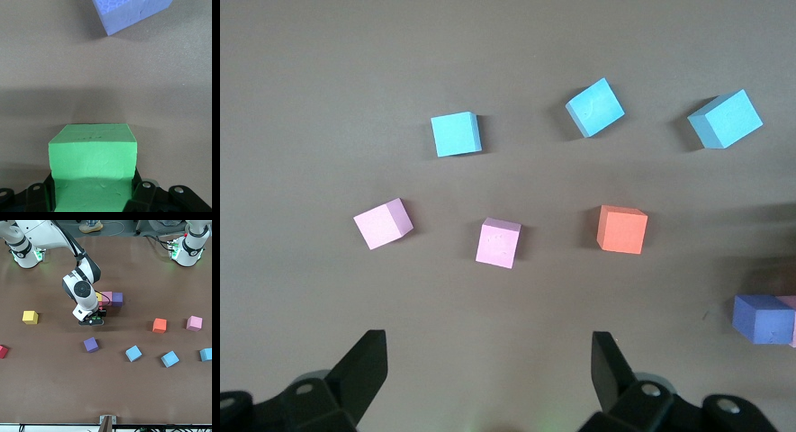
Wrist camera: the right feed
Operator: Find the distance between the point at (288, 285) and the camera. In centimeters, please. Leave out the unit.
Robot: 66.5
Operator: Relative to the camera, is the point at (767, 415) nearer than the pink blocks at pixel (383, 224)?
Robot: no
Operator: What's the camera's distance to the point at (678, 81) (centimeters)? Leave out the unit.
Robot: 54.2
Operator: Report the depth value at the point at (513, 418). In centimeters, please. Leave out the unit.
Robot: 69.6
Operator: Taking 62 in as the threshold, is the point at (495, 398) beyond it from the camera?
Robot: no
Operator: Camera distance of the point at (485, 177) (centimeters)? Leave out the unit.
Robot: 59.5
